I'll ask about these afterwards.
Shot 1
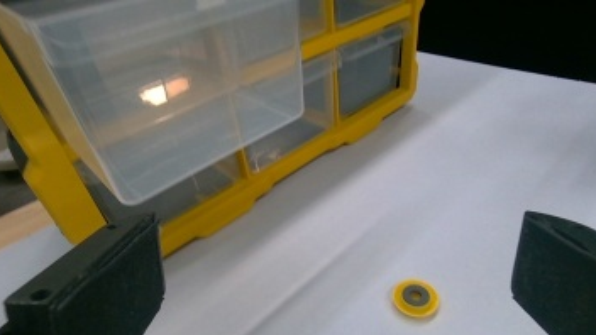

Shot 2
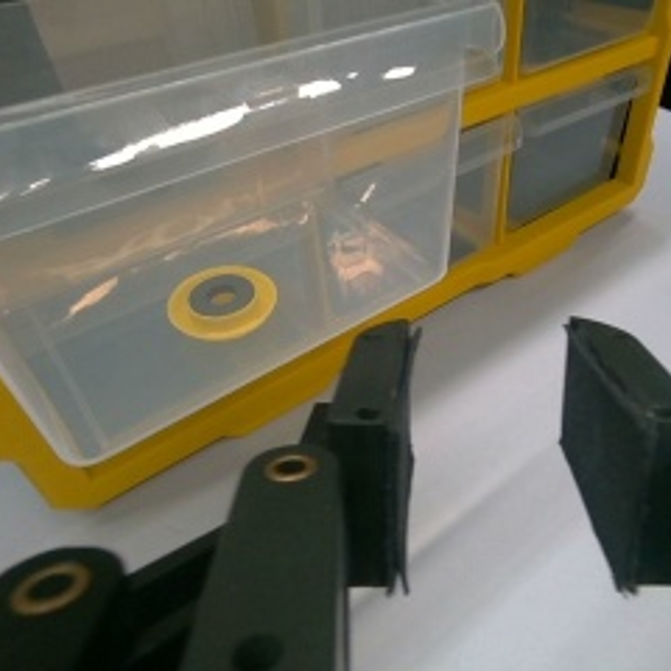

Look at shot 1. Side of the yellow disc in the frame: right.
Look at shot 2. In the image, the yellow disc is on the left.
